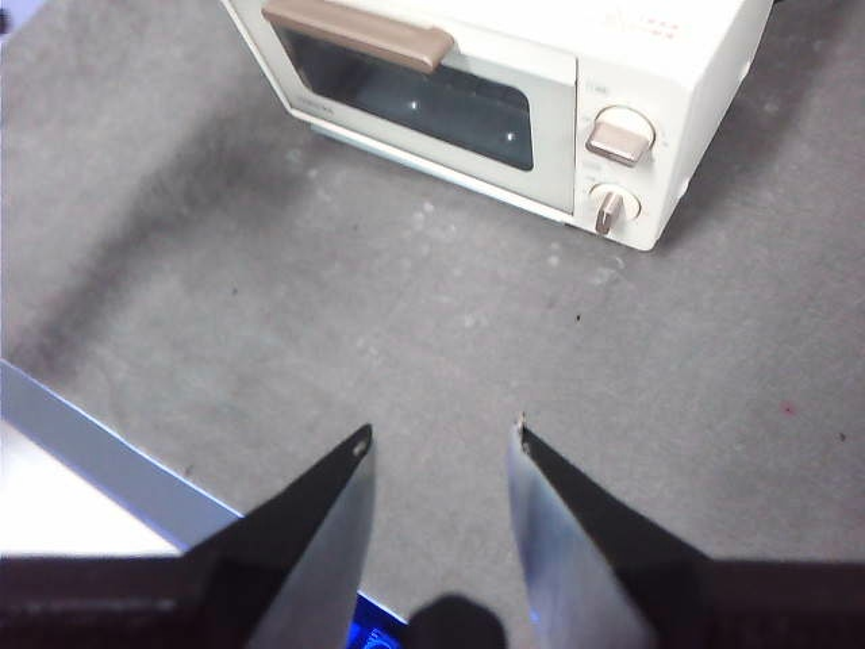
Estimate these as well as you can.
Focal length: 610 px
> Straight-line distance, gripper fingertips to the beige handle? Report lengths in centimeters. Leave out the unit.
30
